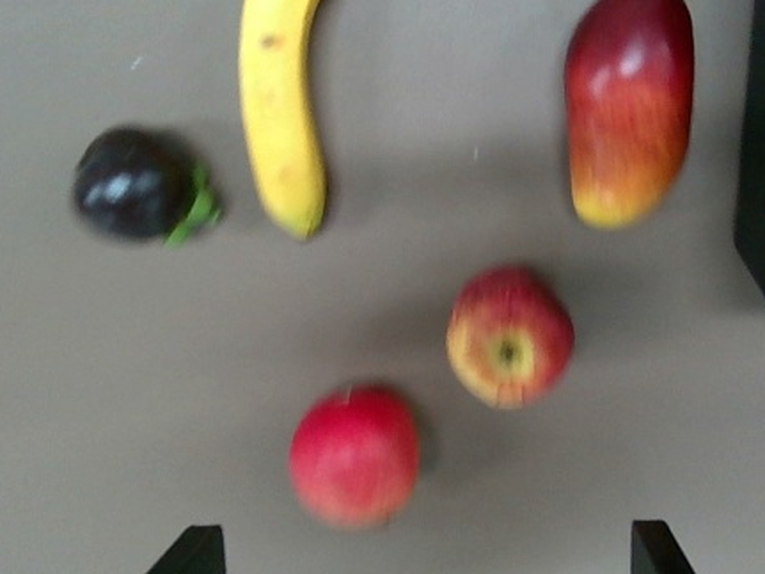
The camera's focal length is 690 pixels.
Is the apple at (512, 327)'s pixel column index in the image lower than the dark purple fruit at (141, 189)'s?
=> no
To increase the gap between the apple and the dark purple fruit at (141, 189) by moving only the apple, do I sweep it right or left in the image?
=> right
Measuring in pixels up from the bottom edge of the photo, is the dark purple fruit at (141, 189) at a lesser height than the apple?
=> no
